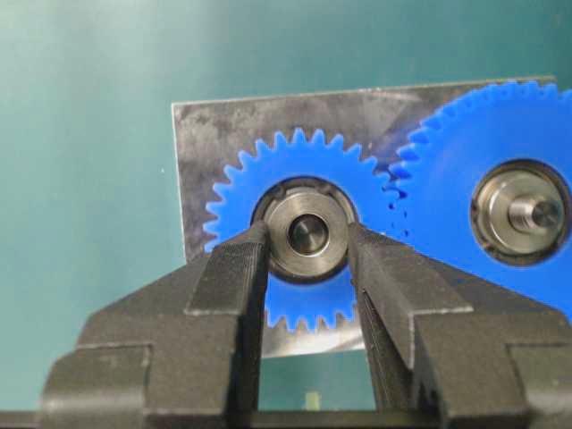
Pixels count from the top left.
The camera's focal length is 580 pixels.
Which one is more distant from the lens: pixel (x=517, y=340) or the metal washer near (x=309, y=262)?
The metal washer near (x=309, y=262)

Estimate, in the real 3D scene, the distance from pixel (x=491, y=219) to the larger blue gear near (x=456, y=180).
0.016 m

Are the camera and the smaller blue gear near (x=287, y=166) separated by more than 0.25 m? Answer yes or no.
No

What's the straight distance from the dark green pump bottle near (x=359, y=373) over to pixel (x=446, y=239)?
This photo doesn't show any dark green pump bottle.

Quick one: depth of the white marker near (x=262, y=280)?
I can't find the white marker in this picture.

